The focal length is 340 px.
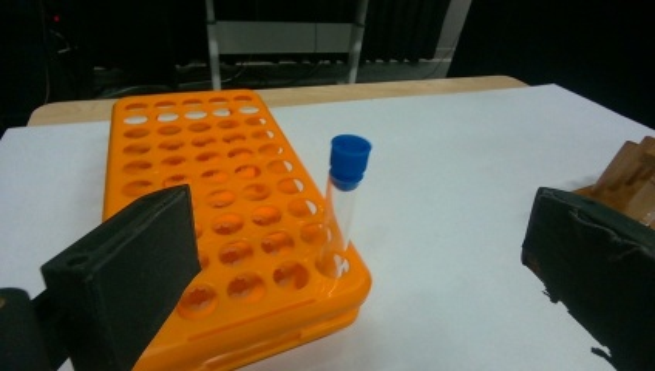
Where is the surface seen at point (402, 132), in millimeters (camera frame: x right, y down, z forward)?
(90, -65, 403)

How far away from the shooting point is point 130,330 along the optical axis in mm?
62

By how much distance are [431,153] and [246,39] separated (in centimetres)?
151.8

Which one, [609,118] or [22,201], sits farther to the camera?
[609,118]

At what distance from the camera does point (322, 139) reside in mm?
368

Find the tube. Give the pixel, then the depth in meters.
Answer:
[348, 192], 0.146 meters

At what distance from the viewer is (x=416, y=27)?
239.5 centimetres

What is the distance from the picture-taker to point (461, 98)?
51.5 cm

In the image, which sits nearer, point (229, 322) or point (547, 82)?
point (229, 322)

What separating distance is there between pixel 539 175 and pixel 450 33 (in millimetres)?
2607

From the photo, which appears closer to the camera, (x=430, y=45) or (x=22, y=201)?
(x=22, y=201)

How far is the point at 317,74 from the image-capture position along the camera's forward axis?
216.6 cm

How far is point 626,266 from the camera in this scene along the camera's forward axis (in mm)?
61

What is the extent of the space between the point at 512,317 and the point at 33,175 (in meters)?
0.377

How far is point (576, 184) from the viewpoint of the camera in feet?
1.182

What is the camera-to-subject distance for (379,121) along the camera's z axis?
419 millimetres

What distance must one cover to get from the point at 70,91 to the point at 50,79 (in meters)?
0.105

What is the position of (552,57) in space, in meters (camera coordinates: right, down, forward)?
(0.737, -0.421, 1.091)

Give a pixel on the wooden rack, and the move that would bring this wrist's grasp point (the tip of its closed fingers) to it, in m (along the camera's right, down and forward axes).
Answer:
(629, 176), offset (0.261, -0.016, 0.185)
